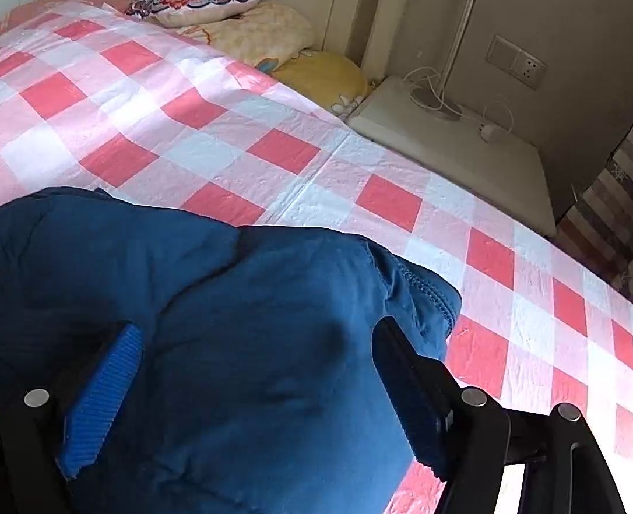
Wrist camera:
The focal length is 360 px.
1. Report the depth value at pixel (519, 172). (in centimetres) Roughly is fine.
It's about 77 cm away.
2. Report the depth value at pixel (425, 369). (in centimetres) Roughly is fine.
It's about 9 cm away.
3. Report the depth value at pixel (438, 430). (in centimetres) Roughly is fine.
It's about 7 cm away.
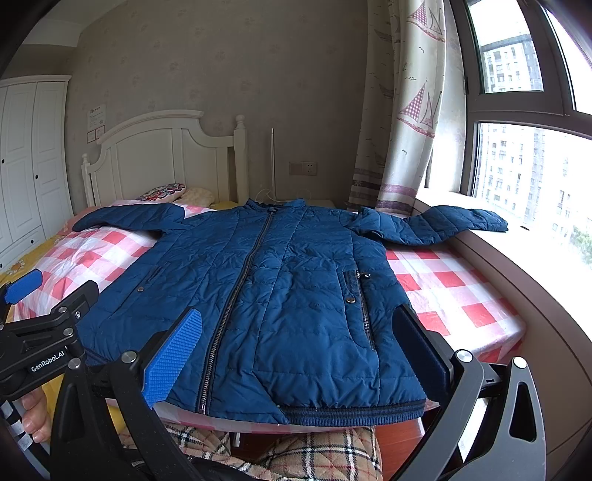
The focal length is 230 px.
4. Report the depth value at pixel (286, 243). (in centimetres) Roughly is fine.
It's about 48 cm away.
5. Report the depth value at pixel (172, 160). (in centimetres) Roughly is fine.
It's about 130 cm away.
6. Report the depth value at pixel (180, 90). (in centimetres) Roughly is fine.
It's about 114 cm away.
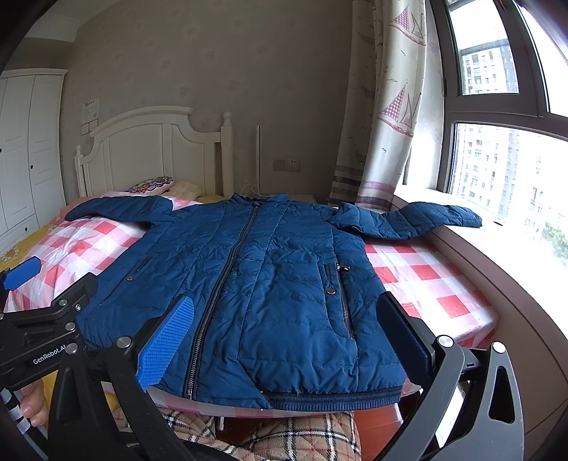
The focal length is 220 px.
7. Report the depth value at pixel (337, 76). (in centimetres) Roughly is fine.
It's about 114 cm away.
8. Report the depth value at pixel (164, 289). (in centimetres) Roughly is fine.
It's about 29 cm away.
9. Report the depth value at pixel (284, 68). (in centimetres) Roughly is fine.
It's about 112 cm away.
